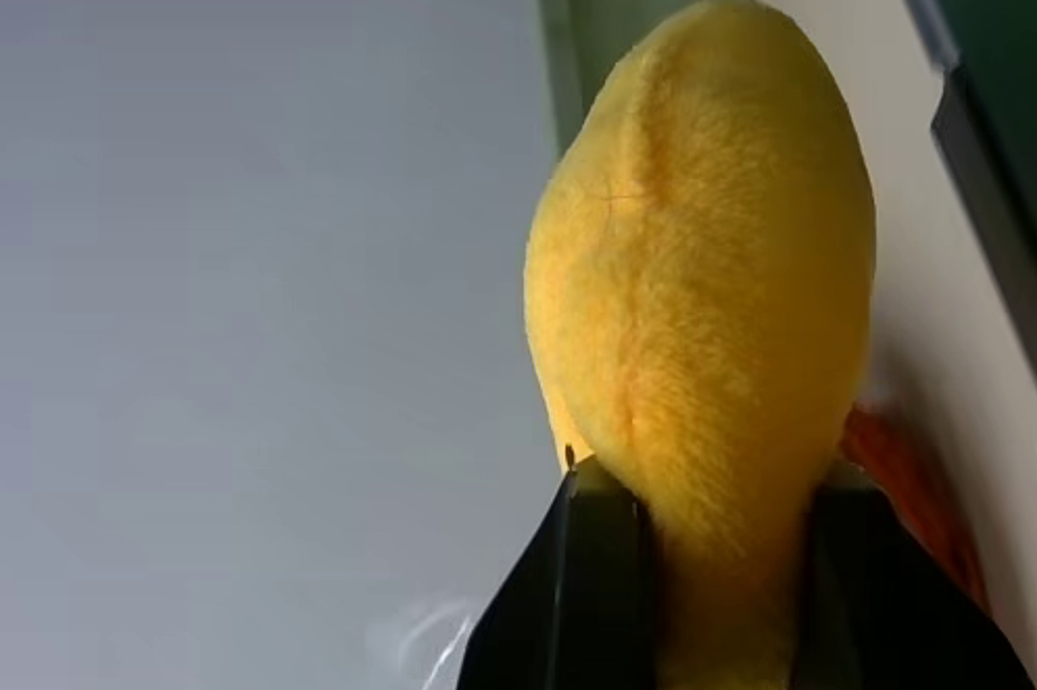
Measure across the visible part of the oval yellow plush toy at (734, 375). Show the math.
Actual span ≈ 3.2 cm
Endpoints: (539, 375), (858, 375)
Span in pixels = 858 - 539 = 319 px
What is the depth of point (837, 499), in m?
0.077
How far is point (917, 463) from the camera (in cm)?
34.6
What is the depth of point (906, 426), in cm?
36.4
